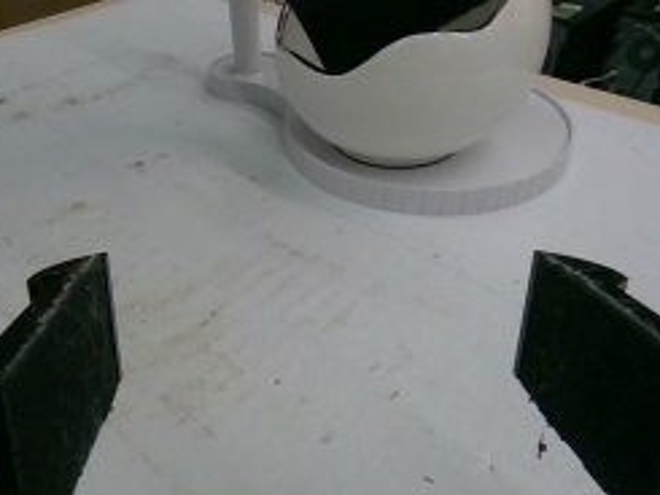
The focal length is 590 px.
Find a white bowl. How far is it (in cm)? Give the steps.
Location: (400, 111)
Edges: (285, 92), (535, 79)
Size in the image = √((535 - 285)² + (92 - 79)²) = 250 px
Actual size ≈ 12.0 cm
Depth = focal length × actual size / size in the image = 590 × 12.0 / 250 = 28.3 cm
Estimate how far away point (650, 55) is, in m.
1.39
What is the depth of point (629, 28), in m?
1.40
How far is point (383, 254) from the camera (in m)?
0.28
